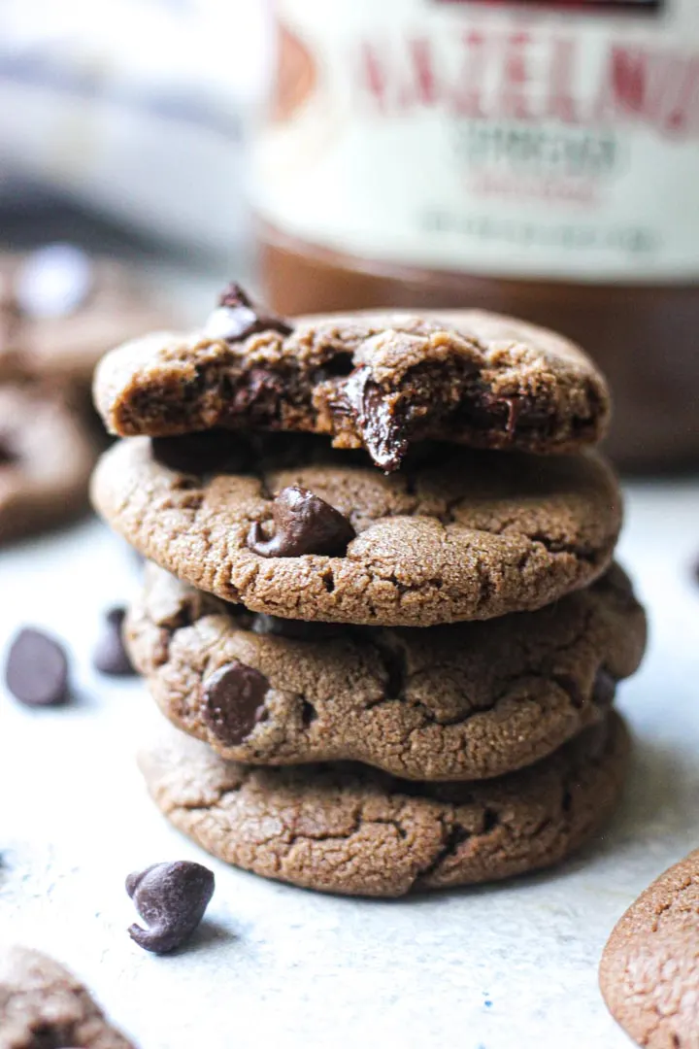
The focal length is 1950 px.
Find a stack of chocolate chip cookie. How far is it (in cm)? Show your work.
Location: (374, 592)
Opposite edges: (232, 286), (475, 881)
Apparent span = √((475 - 232)² + (881 - 286)²) = 643 px
Real span ≈ 8.2 cm
Depth = focal length · real span / apparent span = 1950 · 8.2 / 643 = 24.9 cm
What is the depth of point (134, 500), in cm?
25.2
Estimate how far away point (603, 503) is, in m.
0.257
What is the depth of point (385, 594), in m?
0.233
